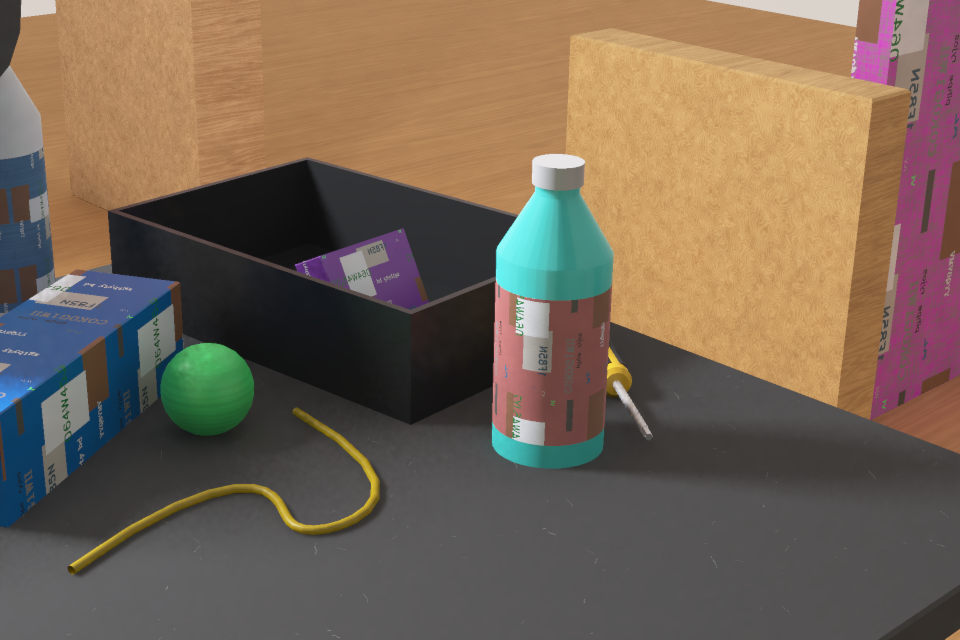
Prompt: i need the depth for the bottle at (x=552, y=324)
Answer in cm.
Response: Approximately 87.8 centimeters

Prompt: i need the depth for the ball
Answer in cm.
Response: Approximately 91.2 centimeters

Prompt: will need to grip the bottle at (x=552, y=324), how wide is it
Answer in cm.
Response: Approximately 6.7 centimeters

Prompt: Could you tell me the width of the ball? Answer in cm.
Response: Approximately 5.5 centimeters

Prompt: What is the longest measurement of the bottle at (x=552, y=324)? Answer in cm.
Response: Approximately 18.5 centimeters

